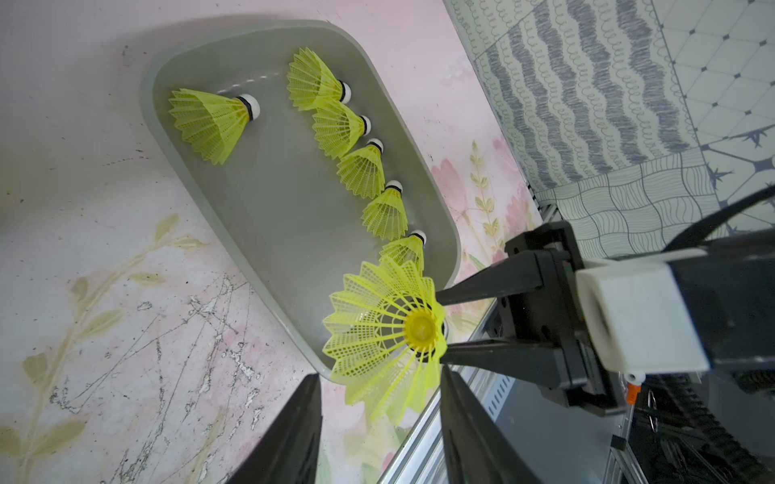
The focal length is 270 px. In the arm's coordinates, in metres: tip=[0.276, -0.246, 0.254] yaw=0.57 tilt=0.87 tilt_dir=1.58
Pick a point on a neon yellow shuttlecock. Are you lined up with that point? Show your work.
Neon yellow shuttlecock: at (211, 116)
Going straight down, the gripper lands at: (330, 365)
Gap right in the picture: about -0.071 m
Gap up in the picture: about 0.180 m
Picture right, in the arm's axes = (cos(yaw), sin(yaw)) = (cos(0.57), sin(0.57)) = (0.842, 0.540)
Picture up, in the arm's axes = (-sin(yaw), cos(yaw)) = (-0.540, 0.842)
Move = gap right * picture right + gap up * picture up = -0.071 * (0.842, 0.540) + 0.180 * (-0.540, 0.842) = (-0.157, 0.113) m
Goal = tip + move = (0.276, -0.246) + (-0.157, 0.113) = (0.119, -0.133) m
Distance to move = sqrt((-0.157)^2 + 0.113^2) = 0.193 m
Lined up (within 0.02 m)? 0.193 >= 0.02, so no
